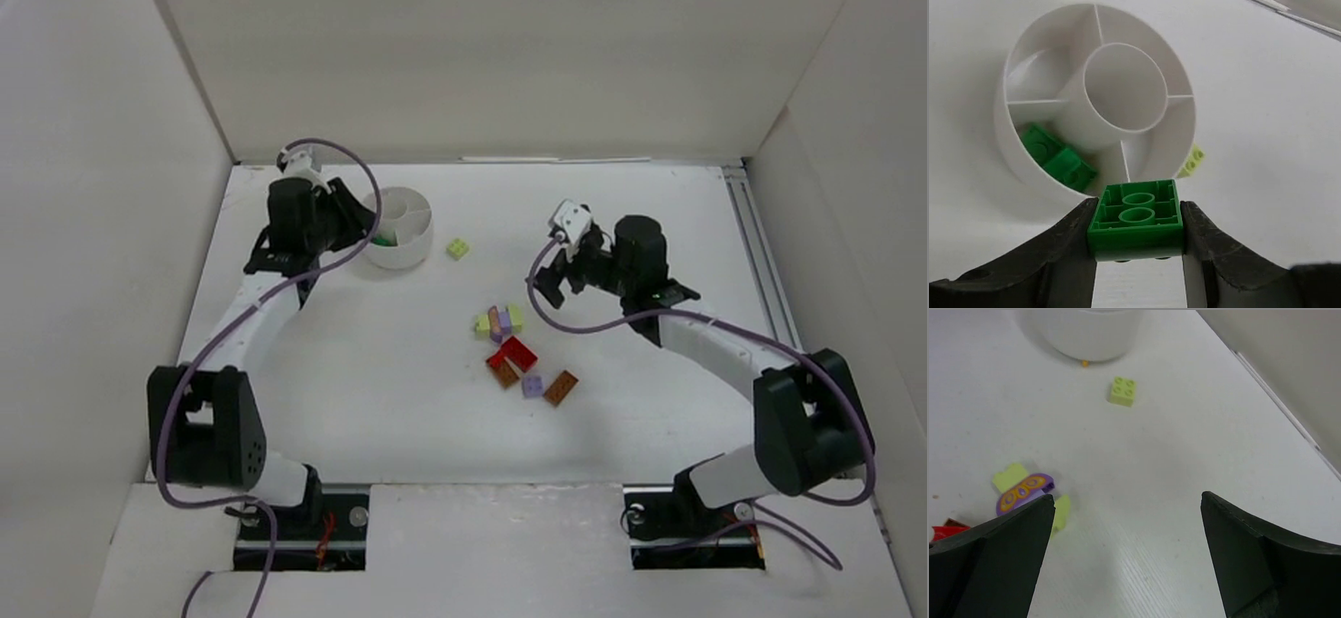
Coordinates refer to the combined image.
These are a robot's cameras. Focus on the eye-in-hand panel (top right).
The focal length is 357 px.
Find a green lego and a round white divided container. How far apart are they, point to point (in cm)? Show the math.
Green lego: at (1136, 218), depth ≈ 13.6 cm
Round white divided container: at (1041, 36), depth ≈ 27.4 cm
Difference in the image plane ≈ 14.5 cm
Depth difference = 27.4 - 13.6 = 13.8 cm
Straight-line distance = √(difference in the image plane² + depth difference²) = √(14.5² + 13.8²) = 20.0 cm
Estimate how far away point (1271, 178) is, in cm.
46.2
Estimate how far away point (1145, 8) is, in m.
0.402
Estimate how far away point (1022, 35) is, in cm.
23.0
